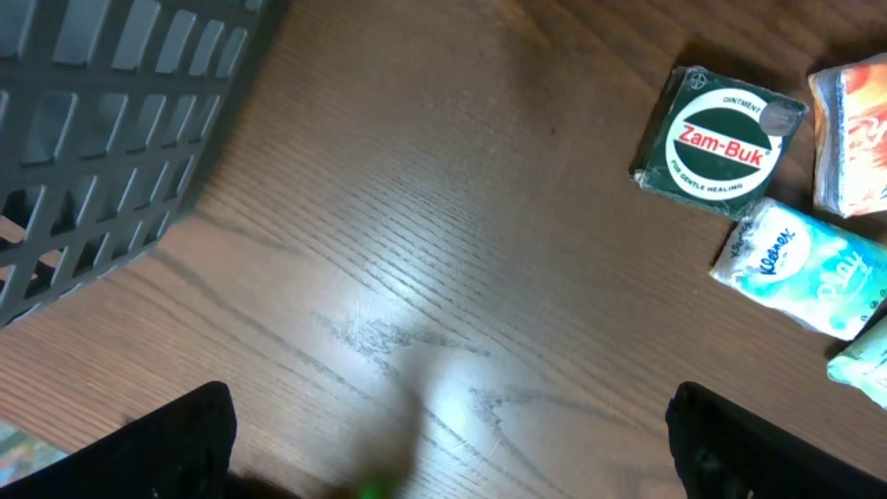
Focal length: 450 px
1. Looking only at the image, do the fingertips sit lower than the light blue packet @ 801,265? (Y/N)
Y.
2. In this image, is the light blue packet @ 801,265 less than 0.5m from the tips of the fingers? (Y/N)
Y
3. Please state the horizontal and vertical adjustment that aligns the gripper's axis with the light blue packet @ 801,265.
Go 0.186m right and 0.037m down.
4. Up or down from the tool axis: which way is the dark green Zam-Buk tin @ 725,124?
It's up.
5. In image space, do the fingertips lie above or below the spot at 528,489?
The fingertips appear above the spot at 528,489 in the camera image.
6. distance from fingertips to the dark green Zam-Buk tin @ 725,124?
About 0.216m straight-line.
